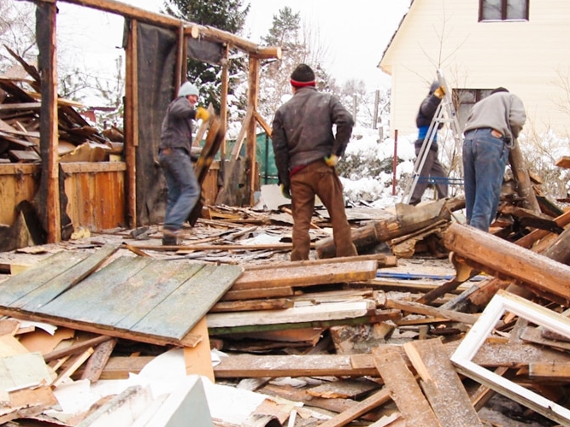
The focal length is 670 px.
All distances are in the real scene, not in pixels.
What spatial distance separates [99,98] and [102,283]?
1645 centimetres

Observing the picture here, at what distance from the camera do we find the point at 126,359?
439cm

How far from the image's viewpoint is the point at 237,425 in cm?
295

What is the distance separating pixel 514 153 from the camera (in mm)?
7033

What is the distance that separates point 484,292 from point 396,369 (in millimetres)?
1527

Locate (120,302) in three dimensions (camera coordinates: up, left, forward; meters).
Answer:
(-0.62, 1.13, 4.83)

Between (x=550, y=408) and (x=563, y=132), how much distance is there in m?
16.9

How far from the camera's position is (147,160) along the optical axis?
10274mm

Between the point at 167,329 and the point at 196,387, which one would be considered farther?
the point at 167,329

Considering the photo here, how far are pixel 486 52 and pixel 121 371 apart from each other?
56.4 feet

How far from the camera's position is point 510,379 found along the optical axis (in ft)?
11.2

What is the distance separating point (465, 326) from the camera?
14.8ft

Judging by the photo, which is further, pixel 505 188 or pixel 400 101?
pixel 400 101

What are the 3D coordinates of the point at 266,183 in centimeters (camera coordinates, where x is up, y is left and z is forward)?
(65, 38, 1442)

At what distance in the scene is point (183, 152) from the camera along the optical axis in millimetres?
8469

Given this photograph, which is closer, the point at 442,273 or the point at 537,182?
the point at 442,273

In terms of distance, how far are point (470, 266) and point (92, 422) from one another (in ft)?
9.93

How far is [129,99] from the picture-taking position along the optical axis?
9.91m

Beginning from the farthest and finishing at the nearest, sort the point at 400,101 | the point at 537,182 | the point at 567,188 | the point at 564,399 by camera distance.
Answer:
the point at 400,101 > the point at 567,188 > the point at 537,182 > the point at 564,399

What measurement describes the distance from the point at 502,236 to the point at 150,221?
18.7 feet

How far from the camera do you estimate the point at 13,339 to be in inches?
178

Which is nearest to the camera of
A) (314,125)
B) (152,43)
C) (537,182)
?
(314,125)

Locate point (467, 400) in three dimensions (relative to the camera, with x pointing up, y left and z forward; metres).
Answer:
(-0.91, -0.89, 3.20)
